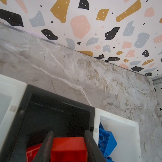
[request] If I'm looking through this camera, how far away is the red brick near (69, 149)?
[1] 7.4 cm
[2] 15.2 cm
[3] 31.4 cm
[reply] [1] 7.4 cm
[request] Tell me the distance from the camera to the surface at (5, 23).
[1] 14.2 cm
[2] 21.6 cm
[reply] [2] 21.6 cm
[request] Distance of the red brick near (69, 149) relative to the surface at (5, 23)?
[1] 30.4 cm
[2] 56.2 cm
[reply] [1] 30.4 cm
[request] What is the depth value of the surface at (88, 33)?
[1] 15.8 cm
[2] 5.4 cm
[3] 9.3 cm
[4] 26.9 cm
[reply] [4] 26.9 cm
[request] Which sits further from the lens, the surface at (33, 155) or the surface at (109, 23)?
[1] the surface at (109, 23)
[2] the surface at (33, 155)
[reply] [1] the surface at (109, 23)
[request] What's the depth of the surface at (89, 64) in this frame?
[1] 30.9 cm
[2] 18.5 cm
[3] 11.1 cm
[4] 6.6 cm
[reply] [1] 30.9 cm
